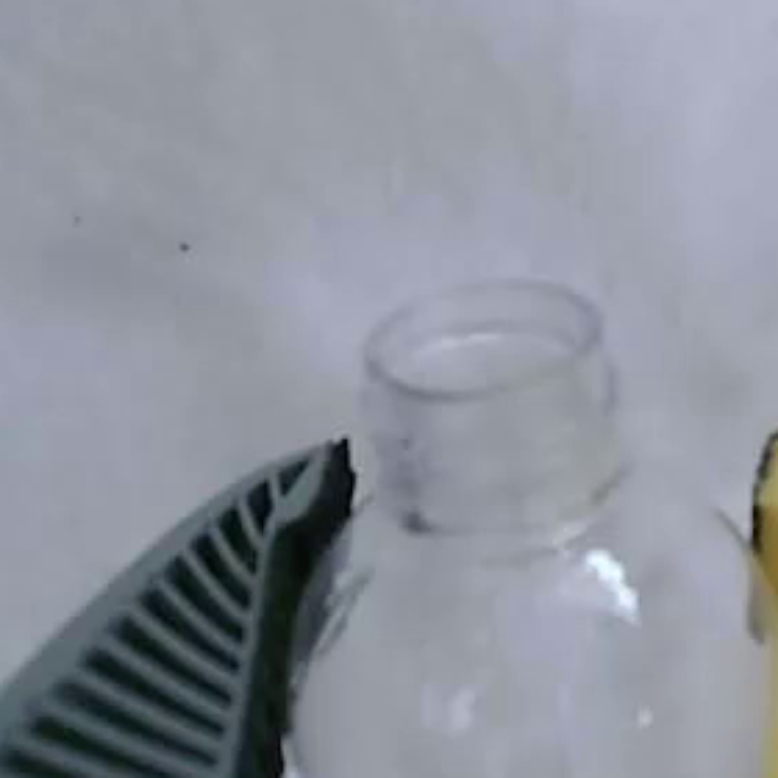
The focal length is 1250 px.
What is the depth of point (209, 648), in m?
0.100
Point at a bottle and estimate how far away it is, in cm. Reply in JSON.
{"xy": [532, 687], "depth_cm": 9.6}
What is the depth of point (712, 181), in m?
0.145
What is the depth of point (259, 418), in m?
0.148
